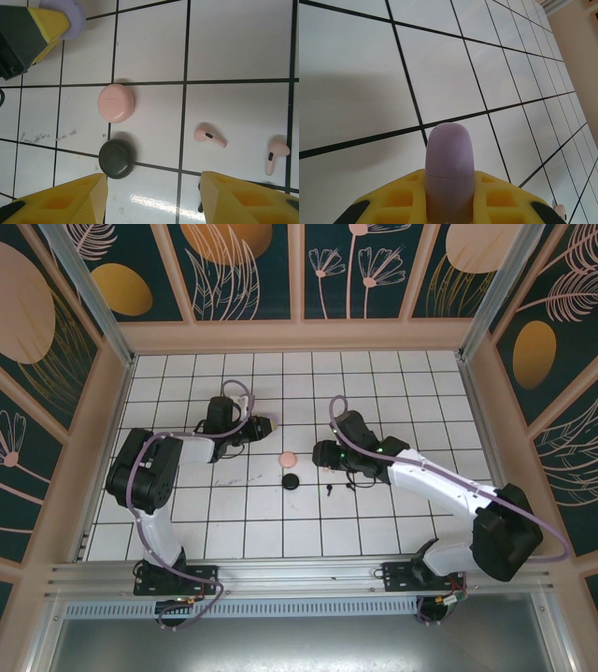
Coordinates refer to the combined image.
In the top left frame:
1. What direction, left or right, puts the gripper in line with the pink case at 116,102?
left
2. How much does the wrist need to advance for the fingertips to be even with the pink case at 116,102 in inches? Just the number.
5.4
